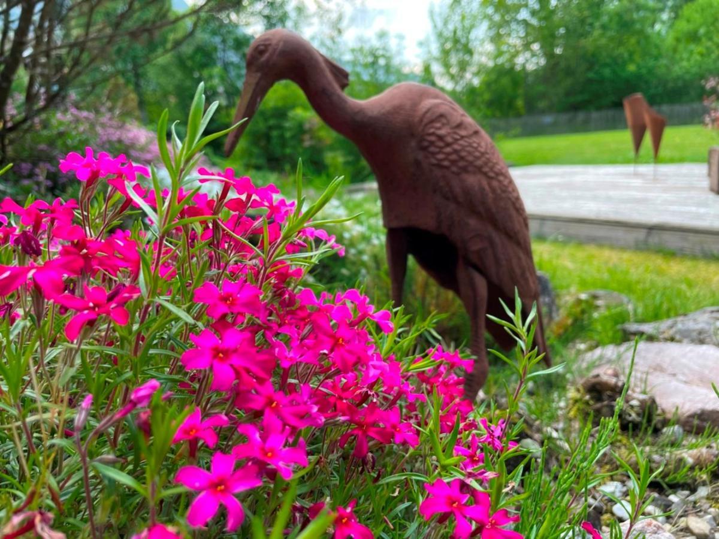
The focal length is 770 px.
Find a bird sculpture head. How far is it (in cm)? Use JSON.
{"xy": [277, 67], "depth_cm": 92.8}
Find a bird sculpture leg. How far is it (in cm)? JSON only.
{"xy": [477, 320], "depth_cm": 95.4}
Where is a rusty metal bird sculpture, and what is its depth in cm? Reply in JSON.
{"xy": [420, 184], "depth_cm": 94.0}
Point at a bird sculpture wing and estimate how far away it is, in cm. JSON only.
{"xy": [477, 198], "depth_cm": 94.5}
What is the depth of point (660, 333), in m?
1.338
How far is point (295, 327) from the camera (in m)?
0.576
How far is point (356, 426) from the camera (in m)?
0.558
